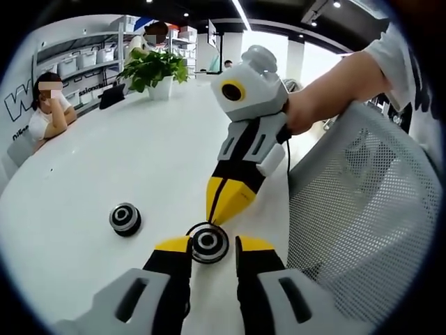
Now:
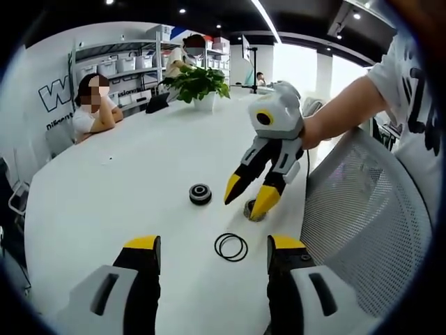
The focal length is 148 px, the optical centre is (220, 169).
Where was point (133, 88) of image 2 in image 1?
[95, 85]
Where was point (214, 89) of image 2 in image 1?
[170, 74]
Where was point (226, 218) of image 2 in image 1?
hidden
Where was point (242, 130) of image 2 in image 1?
[199, 117]
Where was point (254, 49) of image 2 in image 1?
[221, 34]
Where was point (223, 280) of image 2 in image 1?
out of view
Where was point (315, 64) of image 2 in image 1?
[285, 51]
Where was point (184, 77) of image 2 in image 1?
[136, 64]
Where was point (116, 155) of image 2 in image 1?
[58, 164]
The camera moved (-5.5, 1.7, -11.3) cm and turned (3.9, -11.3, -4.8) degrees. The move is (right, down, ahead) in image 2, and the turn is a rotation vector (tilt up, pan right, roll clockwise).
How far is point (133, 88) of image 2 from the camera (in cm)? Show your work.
Match in image 1: (95, 85)
Lens distortion: too large to triangulate
Estimated depth ~ 212.4 cm
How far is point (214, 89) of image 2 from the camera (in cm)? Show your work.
Match in image 1: (170, 74)
Lens distortion: too large to triangulate
Estimated depth ~ 78.1 cm
